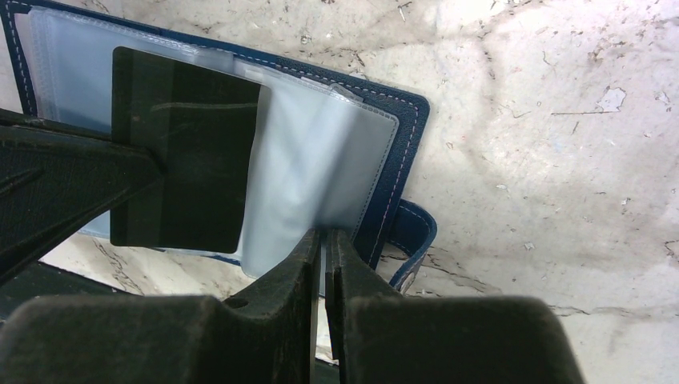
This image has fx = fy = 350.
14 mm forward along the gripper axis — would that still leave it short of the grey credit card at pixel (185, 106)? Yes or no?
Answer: yes
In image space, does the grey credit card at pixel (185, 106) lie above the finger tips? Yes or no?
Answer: yes
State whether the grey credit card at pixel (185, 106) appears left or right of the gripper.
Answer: left
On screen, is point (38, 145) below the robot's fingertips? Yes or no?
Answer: no
